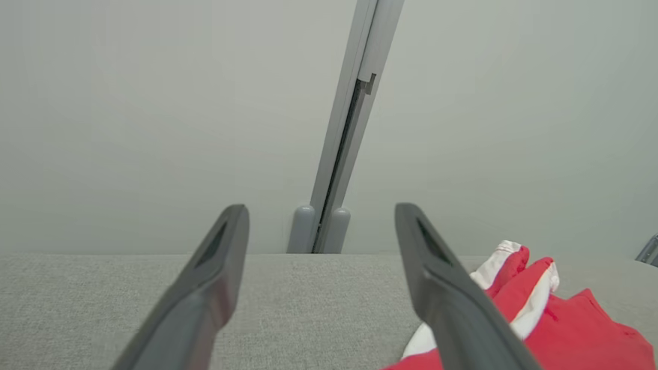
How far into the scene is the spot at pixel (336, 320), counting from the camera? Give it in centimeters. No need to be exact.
About 31 cm
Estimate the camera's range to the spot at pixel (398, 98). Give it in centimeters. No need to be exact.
About 63 cm
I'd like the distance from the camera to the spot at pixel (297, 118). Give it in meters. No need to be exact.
About 0.60 m
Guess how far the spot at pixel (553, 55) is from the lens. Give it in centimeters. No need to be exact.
About 64 cm
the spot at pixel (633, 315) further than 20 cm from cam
Yes
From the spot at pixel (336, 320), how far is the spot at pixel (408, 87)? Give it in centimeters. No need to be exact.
About 44 cm
